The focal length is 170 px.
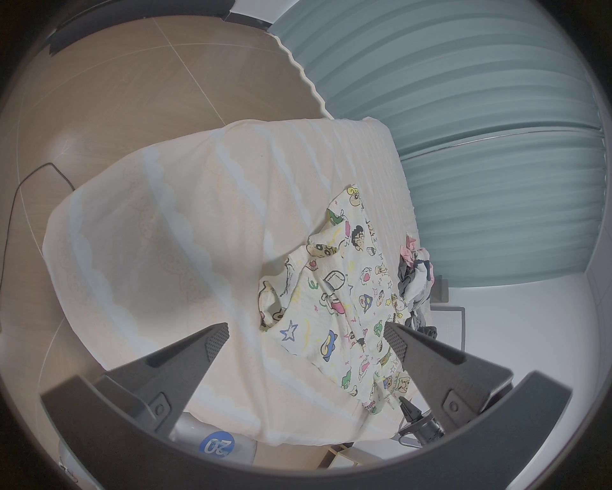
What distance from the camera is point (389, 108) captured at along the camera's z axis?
3.135 feet

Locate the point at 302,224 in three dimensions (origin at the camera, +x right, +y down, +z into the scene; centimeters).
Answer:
(-0.5, -2.8, 22.0)

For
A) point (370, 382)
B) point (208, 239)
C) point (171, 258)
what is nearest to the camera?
point (171, 258)

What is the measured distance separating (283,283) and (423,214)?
1683 mm

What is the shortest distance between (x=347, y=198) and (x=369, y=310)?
0.827ft

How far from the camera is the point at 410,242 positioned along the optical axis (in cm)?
75.2

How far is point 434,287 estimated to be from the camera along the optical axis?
5.682 feet

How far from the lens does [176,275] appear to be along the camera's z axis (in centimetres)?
10.7

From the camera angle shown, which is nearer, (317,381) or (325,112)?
(317,381)

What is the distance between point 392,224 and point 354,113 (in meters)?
1.141

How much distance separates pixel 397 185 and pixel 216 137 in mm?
906

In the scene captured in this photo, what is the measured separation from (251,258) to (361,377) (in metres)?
0.351

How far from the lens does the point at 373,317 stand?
0.363 m

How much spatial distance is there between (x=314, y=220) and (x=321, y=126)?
0.768 feet

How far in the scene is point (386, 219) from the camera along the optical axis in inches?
20.98

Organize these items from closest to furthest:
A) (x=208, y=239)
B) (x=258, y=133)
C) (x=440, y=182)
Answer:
1. (x=208, y=239)
2. (x=258, y=133)
3. (x=440, y=182)

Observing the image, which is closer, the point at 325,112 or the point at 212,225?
the point at 212,225

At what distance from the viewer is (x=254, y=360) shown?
142 mm

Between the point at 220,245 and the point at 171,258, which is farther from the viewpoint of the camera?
the point at 220,245

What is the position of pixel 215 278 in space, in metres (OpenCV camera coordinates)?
(-0.078, 0.029, 0.130)

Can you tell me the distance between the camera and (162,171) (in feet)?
0.340

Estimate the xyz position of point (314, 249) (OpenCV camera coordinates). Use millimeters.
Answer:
(10, 5, 213)

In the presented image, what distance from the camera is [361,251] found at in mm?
331
